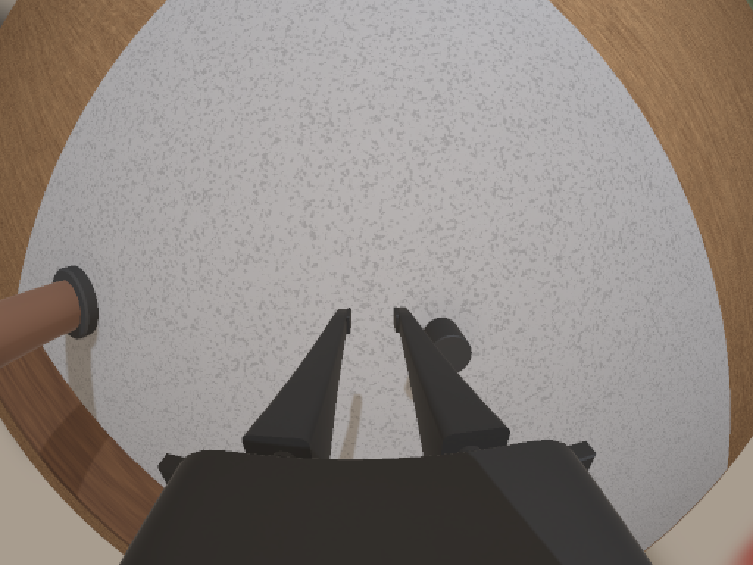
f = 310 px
Prompt: Would the hand remain short of the cylinder located at [449, 342] following a 90 mm forward move along its axis?
Response: No.

Prompt: how far the point at [343, 22] from gripper fingers
Response: 250 mm.

Prompt: Which way, and how far, should the hand shift sideways to be centered on the cylinder located at [449, 342]?
Response: Right 56 mm.

Prompt: what in-plane offset gets the end effector aligned with the point at [252, 212] in the wrist cam view
Response: Left 100 mm and up 56 mm.

Prompt: The gripper tips — how far from the point at [571, 330]?
Response: 216 mm.

